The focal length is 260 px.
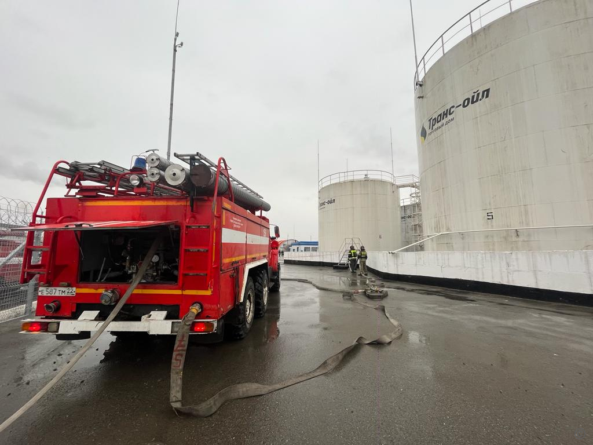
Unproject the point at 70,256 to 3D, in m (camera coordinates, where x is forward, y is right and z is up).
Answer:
(3.36, -2.95, -0.45)

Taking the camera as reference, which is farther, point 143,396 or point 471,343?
point 471,343

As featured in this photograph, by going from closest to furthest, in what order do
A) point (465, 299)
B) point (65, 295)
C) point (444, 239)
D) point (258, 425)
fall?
point (258, 425) < point (65, 295) < point (465, 299) < point (444, 239)

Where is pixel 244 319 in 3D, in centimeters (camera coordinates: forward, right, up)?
(438, -88, -166)

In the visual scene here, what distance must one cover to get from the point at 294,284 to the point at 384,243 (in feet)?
41.6

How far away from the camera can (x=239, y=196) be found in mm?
5062

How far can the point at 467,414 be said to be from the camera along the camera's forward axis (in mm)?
2424

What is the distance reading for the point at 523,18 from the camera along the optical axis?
29.8 ft

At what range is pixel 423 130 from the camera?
1274 cm

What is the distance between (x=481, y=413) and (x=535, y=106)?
10.5m

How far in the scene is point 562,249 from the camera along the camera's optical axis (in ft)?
26.3

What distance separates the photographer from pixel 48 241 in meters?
3.35

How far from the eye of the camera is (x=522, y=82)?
8.93m

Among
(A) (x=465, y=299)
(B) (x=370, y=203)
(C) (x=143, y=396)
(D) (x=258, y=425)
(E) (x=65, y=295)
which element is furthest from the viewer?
(B) (x=370, y=203)

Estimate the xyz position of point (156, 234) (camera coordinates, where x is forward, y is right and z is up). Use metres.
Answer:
(3.90, -2.13, -0.18)

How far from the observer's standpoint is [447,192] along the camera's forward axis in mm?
11117

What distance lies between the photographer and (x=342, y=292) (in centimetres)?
893

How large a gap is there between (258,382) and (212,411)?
0.68 meters

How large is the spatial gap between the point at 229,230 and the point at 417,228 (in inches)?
871

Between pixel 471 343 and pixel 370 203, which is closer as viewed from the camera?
pixel 471 343

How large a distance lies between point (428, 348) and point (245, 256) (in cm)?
331

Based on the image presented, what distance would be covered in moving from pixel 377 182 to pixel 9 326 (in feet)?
71.9

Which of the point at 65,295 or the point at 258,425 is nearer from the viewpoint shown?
the point at 258,425
